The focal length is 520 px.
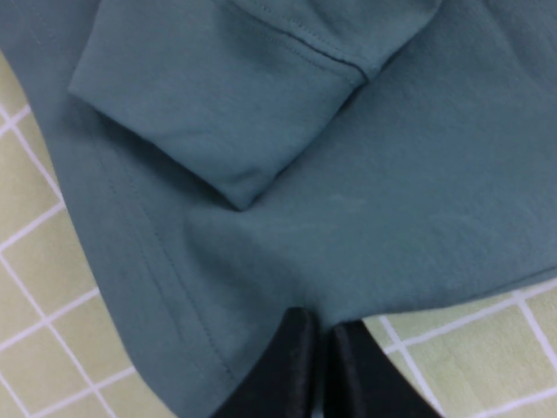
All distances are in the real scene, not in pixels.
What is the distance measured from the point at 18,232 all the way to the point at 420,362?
18.4cm

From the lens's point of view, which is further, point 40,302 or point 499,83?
point 40,302

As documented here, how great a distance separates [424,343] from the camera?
203 millimetres

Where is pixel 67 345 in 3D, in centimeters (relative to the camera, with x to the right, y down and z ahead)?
(-9.9, 6.4, 25.4)

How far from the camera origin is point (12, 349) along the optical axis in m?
0.265

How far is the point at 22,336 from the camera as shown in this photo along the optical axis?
261mm

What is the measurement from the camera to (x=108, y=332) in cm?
24.4

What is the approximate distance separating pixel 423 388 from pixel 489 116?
0.380 ft

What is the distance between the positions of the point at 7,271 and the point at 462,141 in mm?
212

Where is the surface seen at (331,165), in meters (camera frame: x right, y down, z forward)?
(0.017, -0.014, 0.166)

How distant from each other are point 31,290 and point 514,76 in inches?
8.79

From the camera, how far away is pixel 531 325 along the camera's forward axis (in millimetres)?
192

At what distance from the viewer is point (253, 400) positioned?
0.078m

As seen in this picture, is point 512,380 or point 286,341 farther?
point 512,380

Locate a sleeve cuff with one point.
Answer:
(196, 104)

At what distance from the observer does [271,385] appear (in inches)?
3.24

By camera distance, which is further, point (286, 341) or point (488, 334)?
point (488, 334)

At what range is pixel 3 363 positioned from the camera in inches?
10.63
